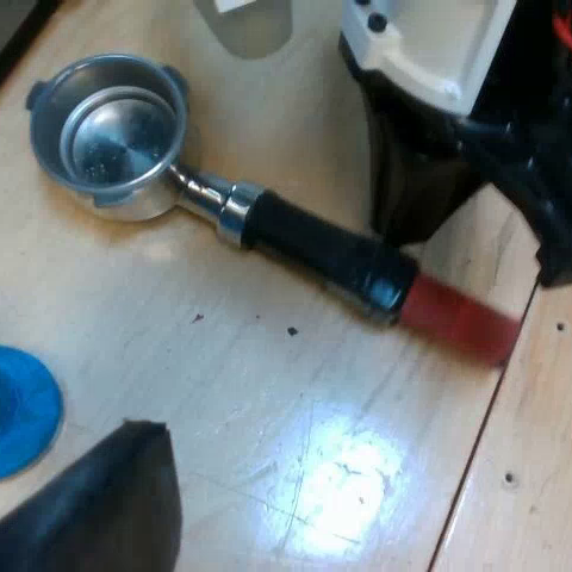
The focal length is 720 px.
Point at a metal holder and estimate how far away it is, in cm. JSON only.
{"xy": [109, 134], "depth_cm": 29.8}
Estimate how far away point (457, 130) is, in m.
0.196
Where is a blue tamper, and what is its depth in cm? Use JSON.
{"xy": [10, 411], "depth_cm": 25.6}
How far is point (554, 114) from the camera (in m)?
0.195
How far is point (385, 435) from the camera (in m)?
0.291
